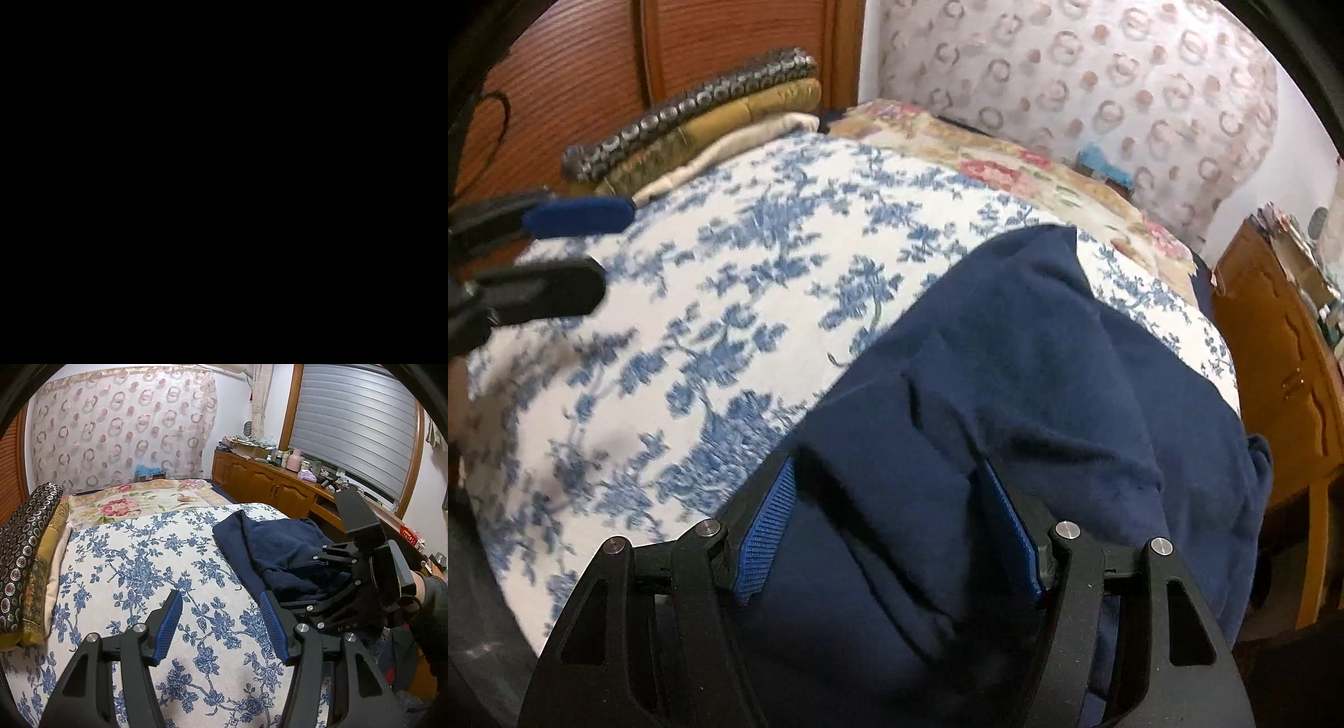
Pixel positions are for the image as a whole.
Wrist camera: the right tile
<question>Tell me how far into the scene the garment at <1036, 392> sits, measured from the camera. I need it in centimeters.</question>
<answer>11.9 centimeters.</answer>
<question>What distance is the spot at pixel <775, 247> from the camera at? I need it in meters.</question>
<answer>0.204 meters.</answer>
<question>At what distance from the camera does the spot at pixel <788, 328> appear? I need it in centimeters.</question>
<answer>16.9 centimeters.</answer>
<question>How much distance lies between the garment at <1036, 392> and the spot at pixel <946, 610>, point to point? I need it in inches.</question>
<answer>3.2 inches.</answer>
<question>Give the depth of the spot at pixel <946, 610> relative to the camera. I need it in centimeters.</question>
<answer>8.8 centimeters.</answer>
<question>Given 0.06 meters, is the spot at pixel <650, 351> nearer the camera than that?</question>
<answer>No.</answer>
